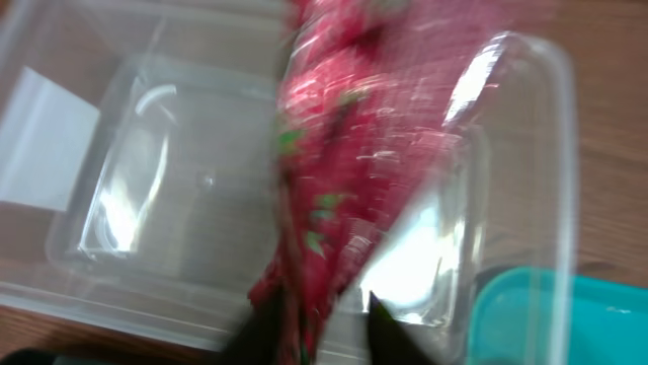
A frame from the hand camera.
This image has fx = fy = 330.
find the forward offset of the teal tray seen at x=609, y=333 from the fingertips along the tool axis
I need it in centimetres. -> 9.9cm
Where does the teal tray lie vertically with respect to the gripper's line of approach, according to the wrist camera? I need it in centimetres. -> down by 13.4cm
Could you work out how far sideways the hand needs to shift to line up with the teal tray? I need it in centimetres. -> right by 21.2cm
